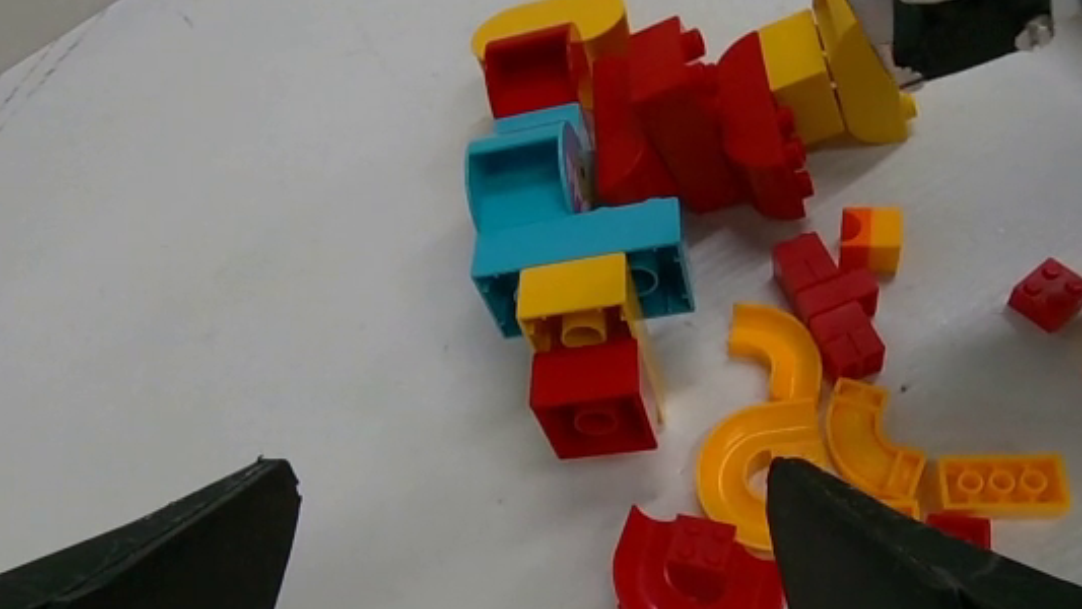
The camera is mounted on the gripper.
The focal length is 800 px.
Prompt: Please tell me how long the yellow brick @ (790, 41) is. Reply in plain English.
Response: 1.7 in, roughly.

Prompt: The yellow brick @ (790, 41) width? Reply in plain English.
Response: 0.7 in, roughly.

